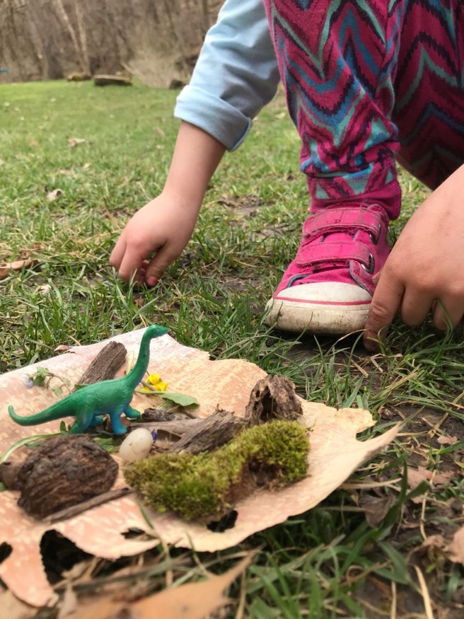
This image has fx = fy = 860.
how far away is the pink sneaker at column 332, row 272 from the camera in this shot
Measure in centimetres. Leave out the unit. 58.9
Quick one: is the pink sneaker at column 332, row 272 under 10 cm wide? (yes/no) yes
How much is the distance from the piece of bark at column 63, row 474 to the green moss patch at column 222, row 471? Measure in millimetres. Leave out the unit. 72
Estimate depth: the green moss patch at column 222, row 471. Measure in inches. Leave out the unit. 15.5
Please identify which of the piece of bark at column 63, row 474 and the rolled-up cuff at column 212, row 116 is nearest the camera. piece of bark
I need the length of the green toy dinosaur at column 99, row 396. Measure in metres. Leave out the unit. 0.087
